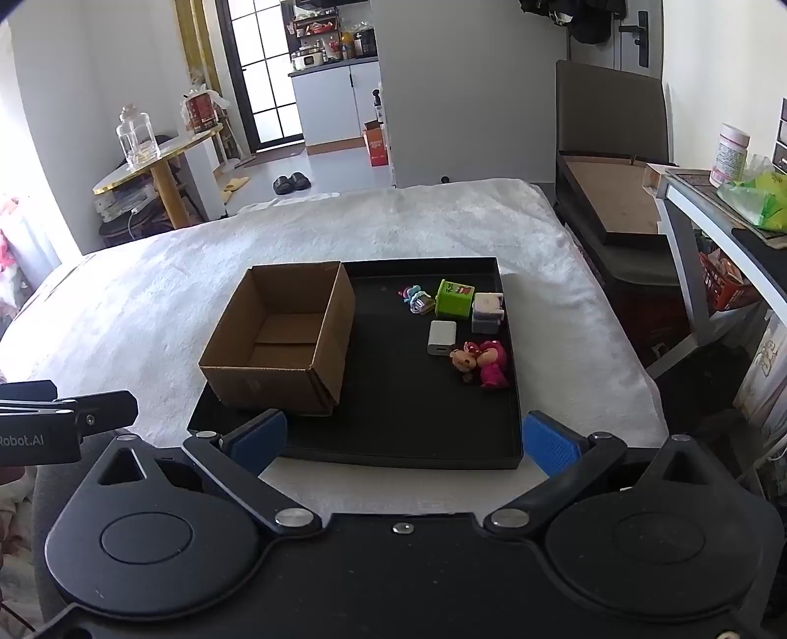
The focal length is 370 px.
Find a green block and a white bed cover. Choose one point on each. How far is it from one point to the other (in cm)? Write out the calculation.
Green block: pixel (455, 298), depth: about 48.7 cm
White bed cover: pixel (129, 318), depth: about 64.1 cm
Offset in the image plane: about 66.8 cm
Depth offset = 64.1 - 48.7 = 15.4 cm
Distance = sqrt(offset in the image plane^2 + depth offset^2) = sqrt(66.8^2 + 15.4^2) = 68.6 cm
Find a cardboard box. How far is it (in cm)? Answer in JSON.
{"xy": [277, 347], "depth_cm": 50.2}
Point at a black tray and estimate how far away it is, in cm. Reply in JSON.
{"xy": [406, 411], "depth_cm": 41.8}
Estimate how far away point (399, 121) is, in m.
1.526
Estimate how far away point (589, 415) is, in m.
0.374
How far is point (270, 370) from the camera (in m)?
0.354
